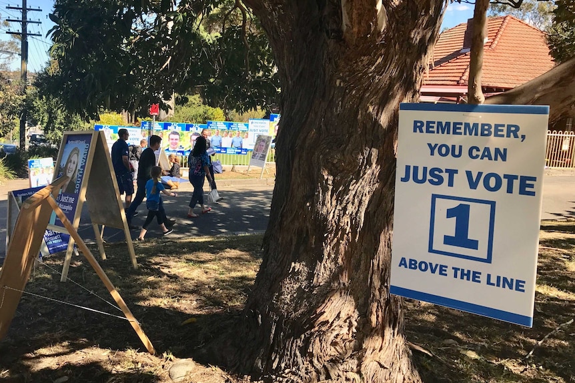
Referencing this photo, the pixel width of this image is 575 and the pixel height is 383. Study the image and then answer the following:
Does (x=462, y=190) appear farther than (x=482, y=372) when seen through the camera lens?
No

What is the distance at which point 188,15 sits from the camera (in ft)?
30.6

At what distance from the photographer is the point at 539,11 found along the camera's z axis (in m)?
28.6

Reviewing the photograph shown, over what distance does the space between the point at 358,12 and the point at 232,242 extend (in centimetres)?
522

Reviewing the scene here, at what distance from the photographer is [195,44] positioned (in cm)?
958

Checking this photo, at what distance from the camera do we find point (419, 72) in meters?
3.03

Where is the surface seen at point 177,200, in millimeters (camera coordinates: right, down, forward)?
(-2809, 221, 12547)

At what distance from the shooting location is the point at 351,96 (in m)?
2.91

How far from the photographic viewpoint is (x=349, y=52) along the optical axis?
2.81 m

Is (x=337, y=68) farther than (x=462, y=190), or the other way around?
(x=337, y=68)

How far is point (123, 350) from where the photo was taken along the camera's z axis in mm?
3648

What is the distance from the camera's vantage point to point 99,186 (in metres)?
5.93

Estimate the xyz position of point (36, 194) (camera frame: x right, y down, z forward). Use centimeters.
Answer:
(-172, 2, 337)

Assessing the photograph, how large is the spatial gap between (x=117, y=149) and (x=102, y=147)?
12.6ft

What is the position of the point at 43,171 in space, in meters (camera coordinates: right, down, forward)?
(-4.73, -0.39, 9.57)

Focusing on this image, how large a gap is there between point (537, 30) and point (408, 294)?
26248 mm

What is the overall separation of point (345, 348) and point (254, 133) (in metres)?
17.5

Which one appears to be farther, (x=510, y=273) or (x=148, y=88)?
(x=148, y=88)

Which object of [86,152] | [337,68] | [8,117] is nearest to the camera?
[337,68]

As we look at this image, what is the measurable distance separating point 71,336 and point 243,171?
619 inches

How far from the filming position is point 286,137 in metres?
3.22

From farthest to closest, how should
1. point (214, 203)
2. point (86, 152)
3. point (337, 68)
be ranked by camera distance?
point (214, 203)
point (86, 152)
point (337, 68)

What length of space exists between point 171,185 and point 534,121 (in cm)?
1062
